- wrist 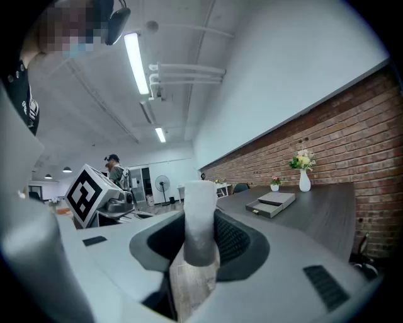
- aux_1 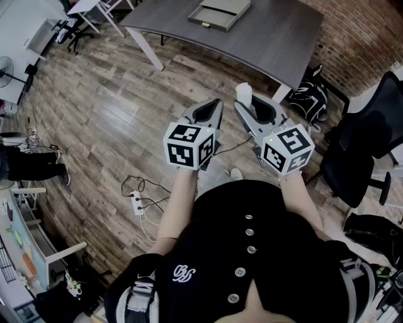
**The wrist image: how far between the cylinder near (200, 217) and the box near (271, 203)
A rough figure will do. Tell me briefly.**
Around 74 cm, point to point.

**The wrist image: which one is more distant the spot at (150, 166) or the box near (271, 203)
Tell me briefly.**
The spot at (150, 166) is further away.

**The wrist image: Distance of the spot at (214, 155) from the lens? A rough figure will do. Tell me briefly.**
Roughly 247 cm from the viewpoint.

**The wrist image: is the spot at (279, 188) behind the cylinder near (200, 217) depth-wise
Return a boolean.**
true

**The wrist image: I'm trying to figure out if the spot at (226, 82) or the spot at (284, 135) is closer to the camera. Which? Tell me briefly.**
That's the spot at (284, 135).

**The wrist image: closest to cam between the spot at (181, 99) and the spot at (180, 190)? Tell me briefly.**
Should be the spot at (181, 99).

